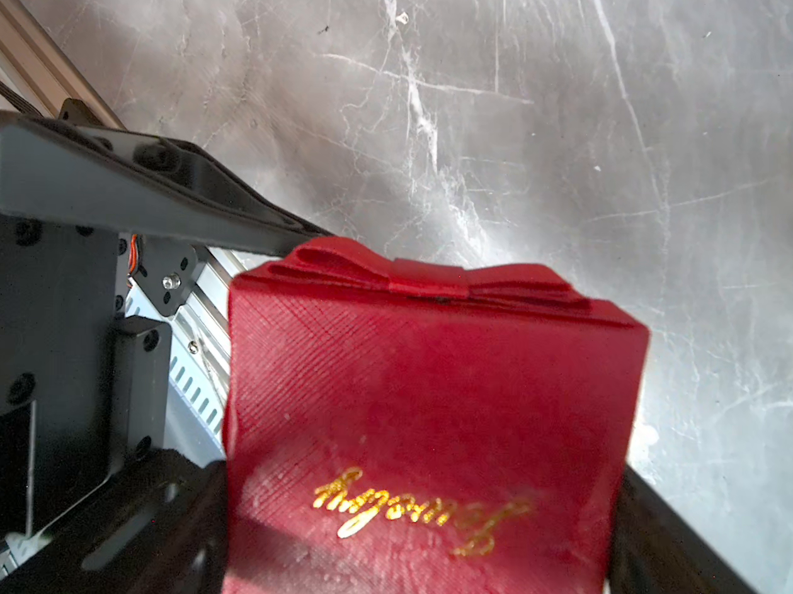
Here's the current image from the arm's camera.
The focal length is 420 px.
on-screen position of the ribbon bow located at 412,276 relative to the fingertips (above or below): Above.
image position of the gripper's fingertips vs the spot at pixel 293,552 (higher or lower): Higher.
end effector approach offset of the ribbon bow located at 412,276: 0.5in.
